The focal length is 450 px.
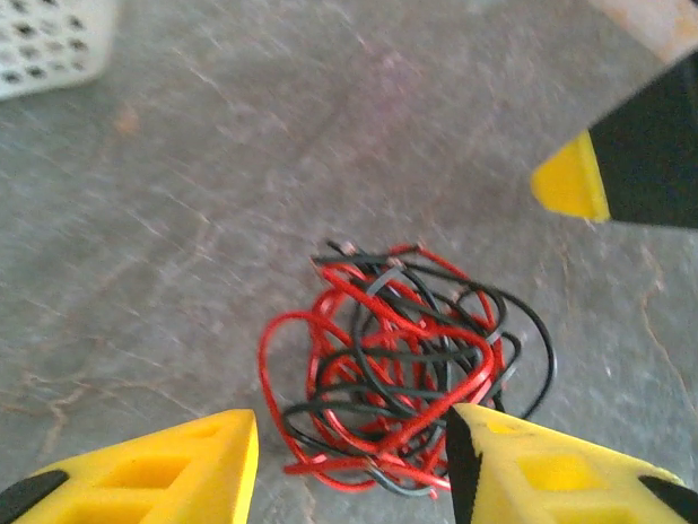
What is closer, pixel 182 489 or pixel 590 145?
pixel 182 489

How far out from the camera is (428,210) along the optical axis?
0.279 metres

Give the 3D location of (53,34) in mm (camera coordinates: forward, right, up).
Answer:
(198, -134, 103)

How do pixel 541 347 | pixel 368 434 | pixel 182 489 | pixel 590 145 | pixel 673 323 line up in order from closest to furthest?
pixel 182 489, pixel 590 145, pixel 368 434, pixel 541 347, pixel 673 323

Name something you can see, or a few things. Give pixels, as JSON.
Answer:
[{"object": "cables", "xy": [400, 366]}]

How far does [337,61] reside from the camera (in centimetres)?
32.6

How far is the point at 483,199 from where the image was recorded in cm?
30.0

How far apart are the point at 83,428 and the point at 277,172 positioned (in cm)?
15.8

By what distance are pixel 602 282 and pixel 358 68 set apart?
228 mm

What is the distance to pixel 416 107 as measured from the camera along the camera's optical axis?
327mm

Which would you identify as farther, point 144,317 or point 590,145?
point 144,317

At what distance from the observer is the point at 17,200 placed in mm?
201

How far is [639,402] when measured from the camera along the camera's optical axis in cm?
25.4

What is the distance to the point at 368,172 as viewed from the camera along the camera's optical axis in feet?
0.916

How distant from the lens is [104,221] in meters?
0.209

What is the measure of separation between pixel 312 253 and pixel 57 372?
12.5 cm

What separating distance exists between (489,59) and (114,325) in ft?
1.217

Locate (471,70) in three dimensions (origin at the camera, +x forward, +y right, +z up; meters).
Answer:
(0.377, 0.104, 0.162)
